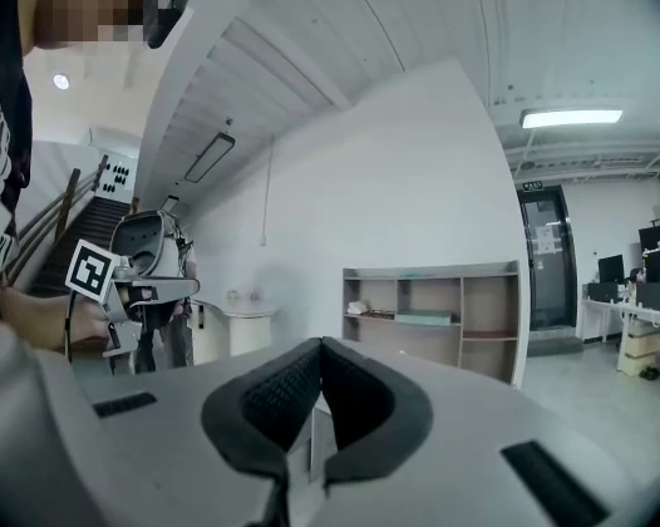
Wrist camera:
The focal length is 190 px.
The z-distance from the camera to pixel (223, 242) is 2.356 meters.
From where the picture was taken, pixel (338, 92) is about 1.145 meters away.
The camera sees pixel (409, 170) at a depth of 1.030 meters.
